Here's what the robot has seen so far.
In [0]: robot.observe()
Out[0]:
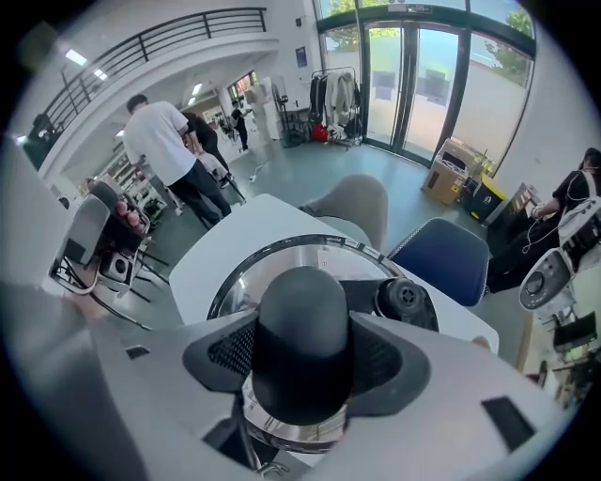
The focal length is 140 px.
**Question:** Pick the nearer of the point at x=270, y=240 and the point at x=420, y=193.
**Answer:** The point at x=270, y=240, by the look of it.

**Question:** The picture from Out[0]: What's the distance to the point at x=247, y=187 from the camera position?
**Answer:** That's 2.47 metres.

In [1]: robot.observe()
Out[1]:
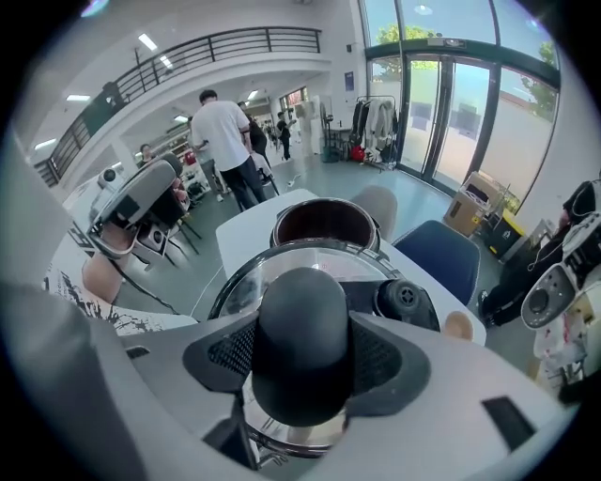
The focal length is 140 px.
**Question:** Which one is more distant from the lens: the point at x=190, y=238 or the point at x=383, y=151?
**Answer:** It's the point at x=383, y=151.

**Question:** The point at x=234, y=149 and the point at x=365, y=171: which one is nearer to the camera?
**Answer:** The closer one is the point at x=234, y=149.

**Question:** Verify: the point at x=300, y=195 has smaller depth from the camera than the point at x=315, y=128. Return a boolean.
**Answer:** true

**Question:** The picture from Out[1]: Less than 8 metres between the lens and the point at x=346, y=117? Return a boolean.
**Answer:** true

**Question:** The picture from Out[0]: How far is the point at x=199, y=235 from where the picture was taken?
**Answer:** 1.93 metres or so.

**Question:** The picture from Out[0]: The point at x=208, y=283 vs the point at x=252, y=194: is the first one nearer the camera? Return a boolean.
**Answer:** true

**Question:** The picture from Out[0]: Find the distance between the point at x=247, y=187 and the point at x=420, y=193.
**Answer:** 3.02 metres

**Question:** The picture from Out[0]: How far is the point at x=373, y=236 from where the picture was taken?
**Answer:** It's roughly 0.69 metres from the lens.

